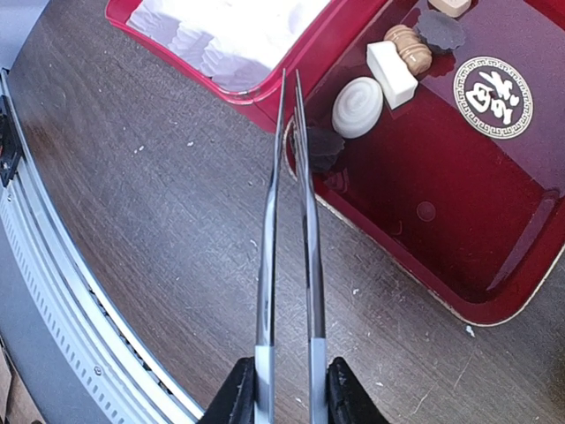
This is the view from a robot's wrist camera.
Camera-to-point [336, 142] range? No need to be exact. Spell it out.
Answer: one hundred fifty-seven millimetres
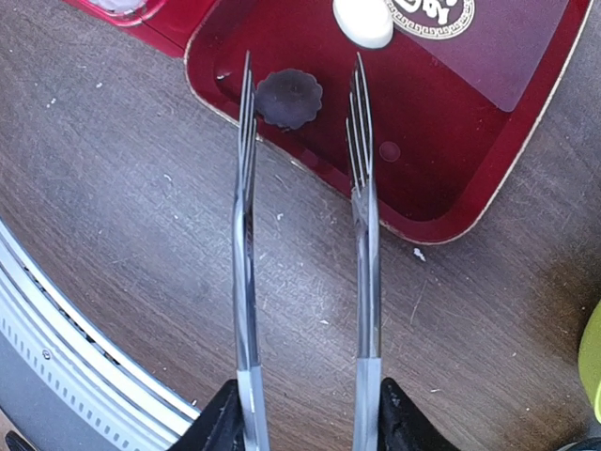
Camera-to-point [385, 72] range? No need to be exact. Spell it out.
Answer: one hundred forty-six millimetres
